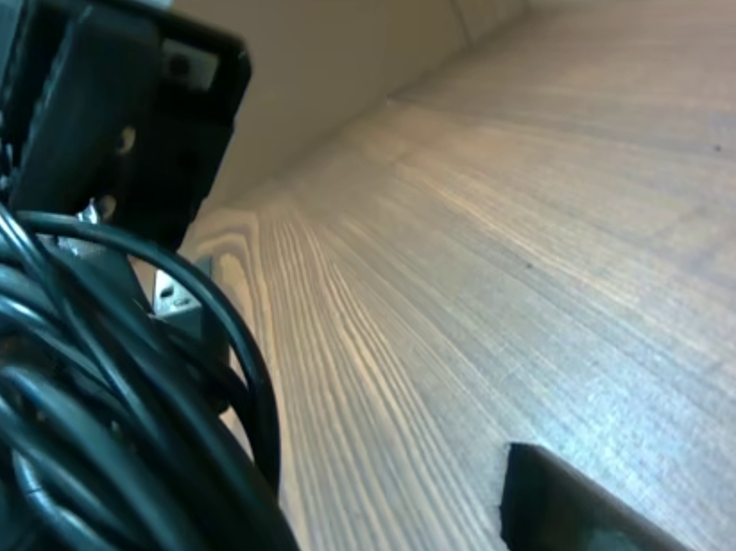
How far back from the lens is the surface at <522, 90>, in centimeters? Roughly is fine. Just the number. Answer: 69
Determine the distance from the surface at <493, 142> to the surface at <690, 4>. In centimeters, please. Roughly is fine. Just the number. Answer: 27
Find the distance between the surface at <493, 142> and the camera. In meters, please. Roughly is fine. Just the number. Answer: 0.62
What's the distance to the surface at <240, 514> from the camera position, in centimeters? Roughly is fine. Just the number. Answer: 8
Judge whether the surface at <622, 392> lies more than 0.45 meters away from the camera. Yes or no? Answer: no
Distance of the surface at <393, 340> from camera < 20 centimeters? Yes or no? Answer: no
